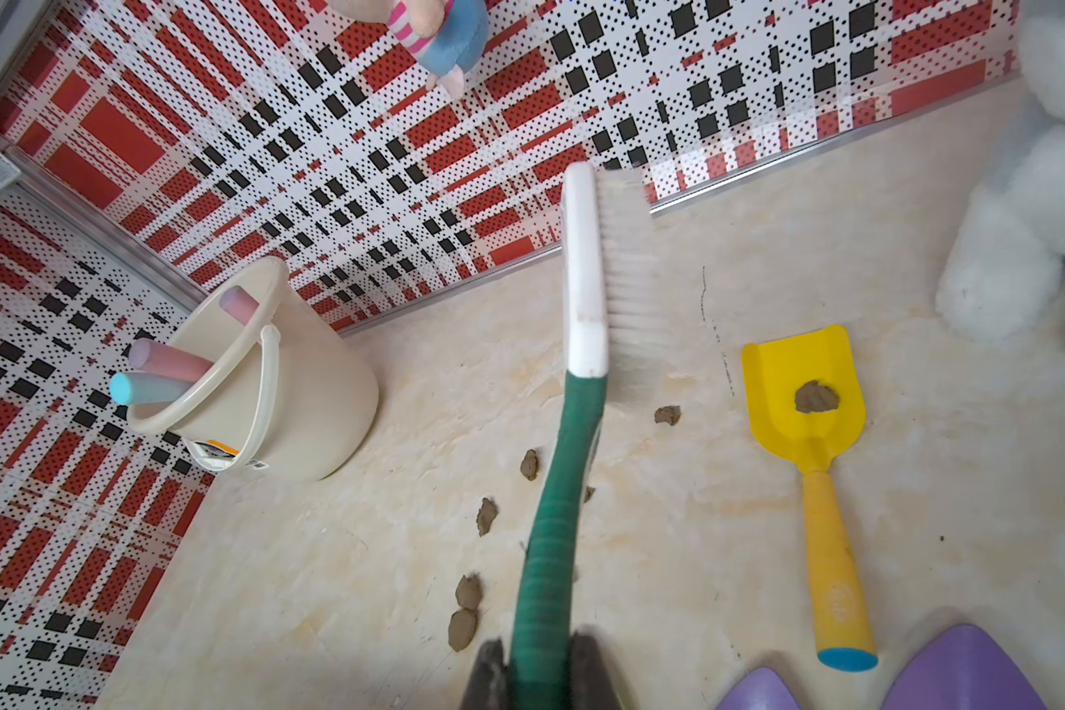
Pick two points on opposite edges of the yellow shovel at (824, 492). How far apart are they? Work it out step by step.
Actual span ~ 20.0 cm
Edge pixels: (789, 337), (866, 669)
Span in pixels = sqrt((866 - 789)**2 + (669 - 337)**2) = 341 px
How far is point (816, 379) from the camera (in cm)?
31.8
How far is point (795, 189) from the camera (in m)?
0.44
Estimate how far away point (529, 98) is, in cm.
50.9
